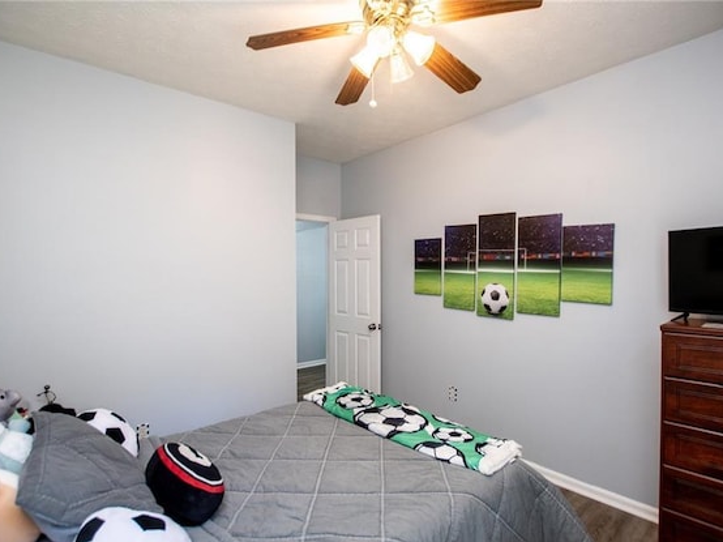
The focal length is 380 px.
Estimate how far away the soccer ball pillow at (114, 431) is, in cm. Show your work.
Opposite edges: (78, 414), (138, 455)
Physical span ≈ 30.0 cm
Apparent span = √((138 - 78)² + (455 - 414)²) = 73 px
Depth = focal length · physical span / apparent span = 380 · 30.0 / 73 = 156.2 cm
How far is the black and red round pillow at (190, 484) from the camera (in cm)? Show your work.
Opposite edges: (149, 459), (219, 509)
Physical span ≈ 27.9 cm
Apparent span = √((219 - 149)² + (509 - 459)²) = 86 px
Depth = focal length · physical span / apparent span = 380 · 27.9 / 86 = 123.3 cm
